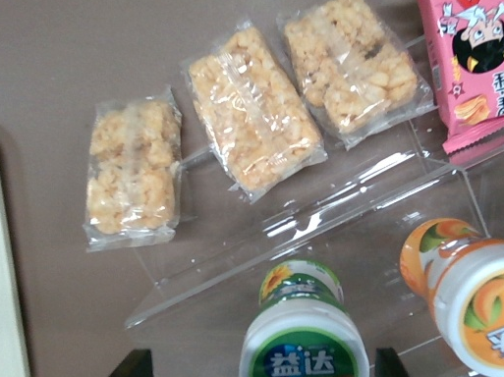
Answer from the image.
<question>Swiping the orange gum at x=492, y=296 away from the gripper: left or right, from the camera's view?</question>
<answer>right</answer>
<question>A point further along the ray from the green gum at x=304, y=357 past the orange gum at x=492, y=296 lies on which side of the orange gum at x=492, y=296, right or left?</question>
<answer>right</answer>
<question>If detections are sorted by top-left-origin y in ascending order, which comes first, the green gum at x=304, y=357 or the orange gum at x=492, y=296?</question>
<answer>the orange gum</answer>
